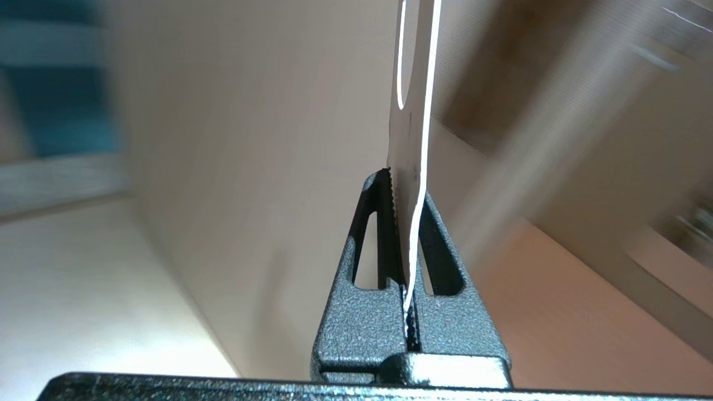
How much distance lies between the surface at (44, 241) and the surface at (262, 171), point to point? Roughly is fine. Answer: 87 cm.
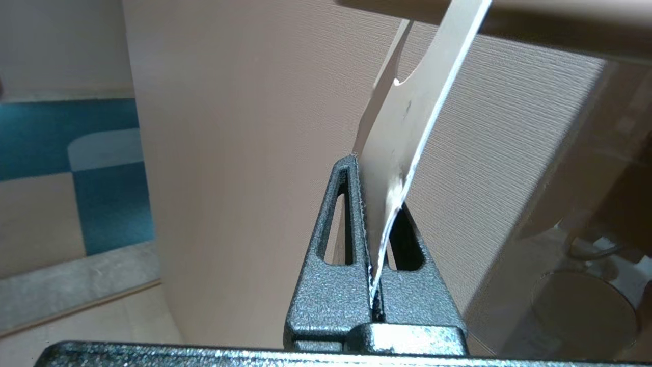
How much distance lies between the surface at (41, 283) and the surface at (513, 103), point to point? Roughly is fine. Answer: 143 cm.
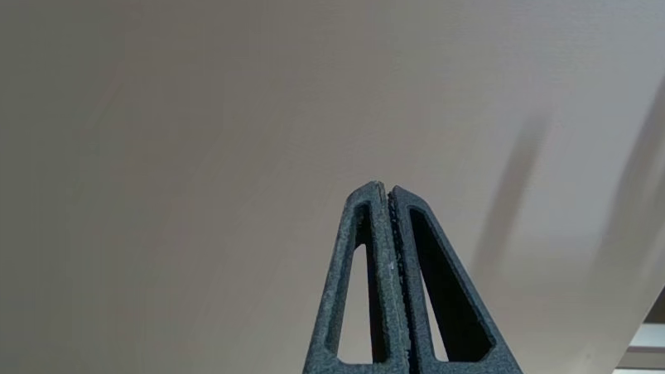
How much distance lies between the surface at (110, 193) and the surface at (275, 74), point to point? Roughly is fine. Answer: 22 cm.
